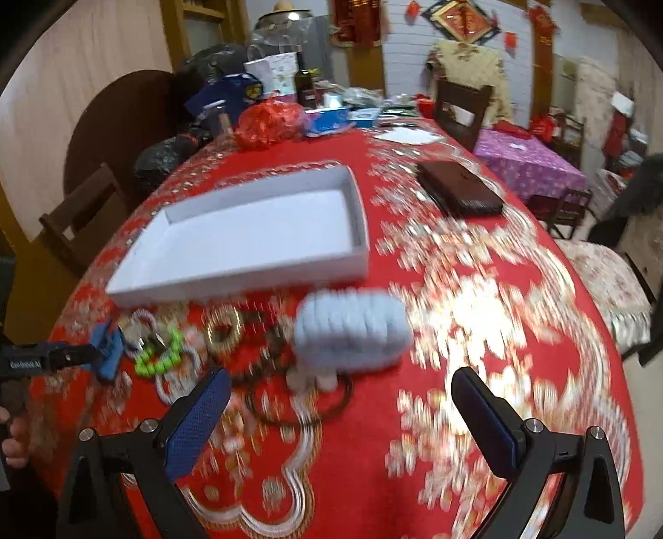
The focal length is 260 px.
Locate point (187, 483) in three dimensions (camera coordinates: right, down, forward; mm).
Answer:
(-109, 152, 122)

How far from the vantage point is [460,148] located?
522 millimetres

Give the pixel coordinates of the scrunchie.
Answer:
(352, 329)

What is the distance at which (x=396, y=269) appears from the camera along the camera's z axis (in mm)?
253

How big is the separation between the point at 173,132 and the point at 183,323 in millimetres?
1455

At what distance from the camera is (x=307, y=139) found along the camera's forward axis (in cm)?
66.0

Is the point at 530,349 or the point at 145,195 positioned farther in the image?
the point at 145,195

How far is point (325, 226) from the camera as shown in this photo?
0.320 metres

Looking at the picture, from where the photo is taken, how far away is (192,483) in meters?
0.122

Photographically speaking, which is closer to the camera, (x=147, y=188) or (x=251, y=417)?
(x=251, y=417)

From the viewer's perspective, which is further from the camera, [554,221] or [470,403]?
[554,221]

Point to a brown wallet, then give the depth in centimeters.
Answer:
(460,192), 31.8 centimeters

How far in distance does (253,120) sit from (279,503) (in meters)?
0.819

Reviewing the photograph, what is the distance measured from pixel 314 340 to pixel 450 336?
11.1cm

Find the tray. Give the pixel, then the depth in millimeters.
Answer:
(249, 231), 338 millimeters

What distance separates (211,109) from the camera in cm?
68.3

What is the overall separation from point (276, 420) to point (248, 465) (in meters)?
0.040

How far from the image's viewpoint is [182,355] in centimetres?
20.8

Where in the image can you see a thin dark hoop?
(298, 406)

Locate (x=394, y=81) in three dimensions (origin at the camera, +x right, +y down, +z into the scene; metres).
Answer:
(0.629, -1.962, 2.146)

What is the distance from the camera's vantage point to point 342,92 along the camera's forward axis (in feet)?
2.944
